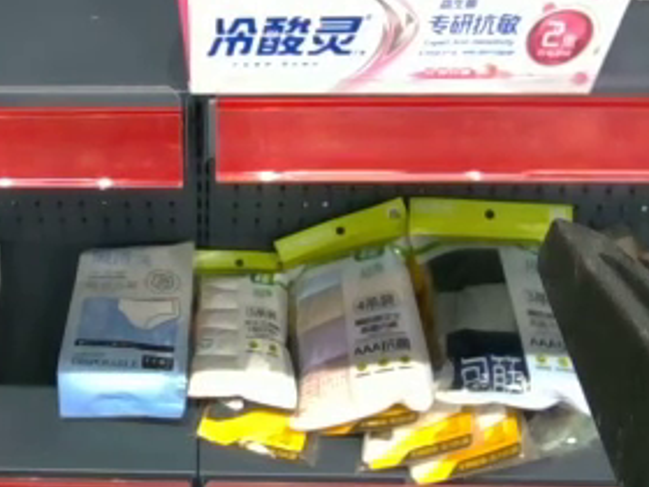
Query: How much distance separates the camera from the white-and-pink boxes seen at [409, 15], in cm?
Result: around 34.0 centimeters
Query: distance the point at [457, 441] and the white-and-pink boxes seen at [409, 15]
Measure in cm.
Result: around 43.4 centimeters
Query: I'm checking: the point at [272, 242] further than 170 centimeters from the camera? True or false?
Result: false
